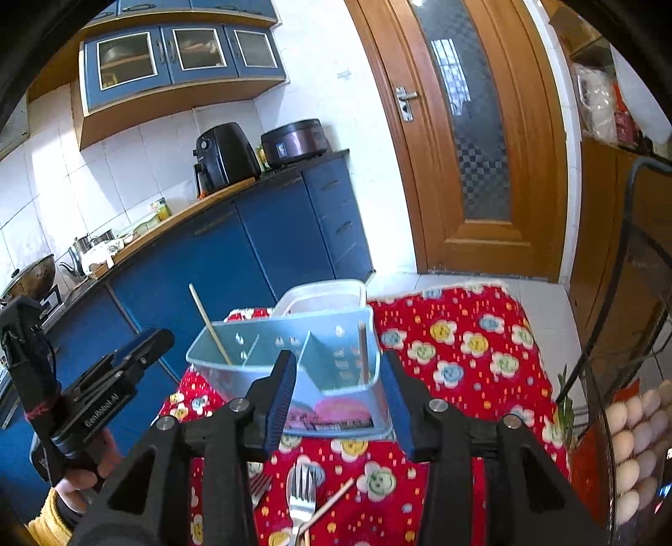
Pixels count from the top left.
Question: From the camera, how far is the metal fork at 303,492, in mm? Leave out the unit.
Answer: 196

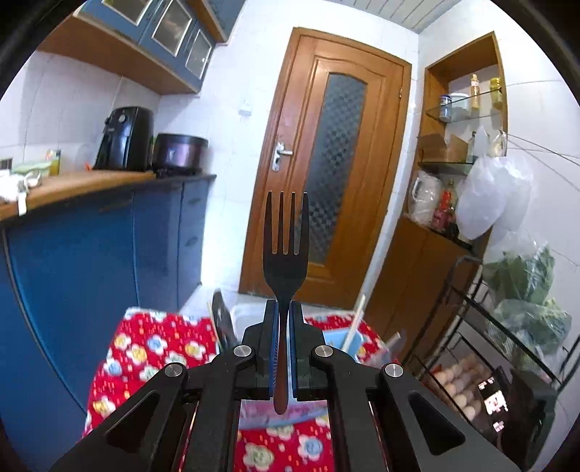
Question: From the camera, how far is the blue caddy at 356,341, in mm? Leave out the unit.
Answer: 290

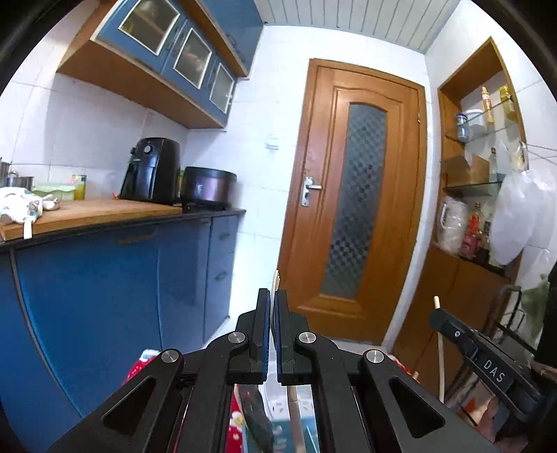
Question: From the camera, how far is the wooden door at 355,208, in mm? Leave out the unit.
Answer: 1250

